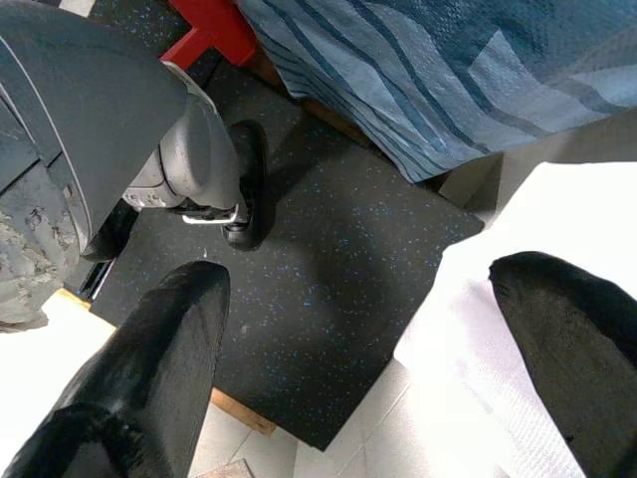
Could you check if the dark speckled mat near (328, 290) is closer to the camera than 40 cm? no
Point (599, 308) is how far from the camera? Round it. 7 cm
Compare point (573, 58) with point (292, 365): which one is closer to the camera? point (573, 58)
Of the two, point (297, 57) and point (29, 175), which one is farther back? point (297, 57)
point (232, 20) further than 100 cm from cam no
depth from camera for point (356, 184)
Round it. 63 cm
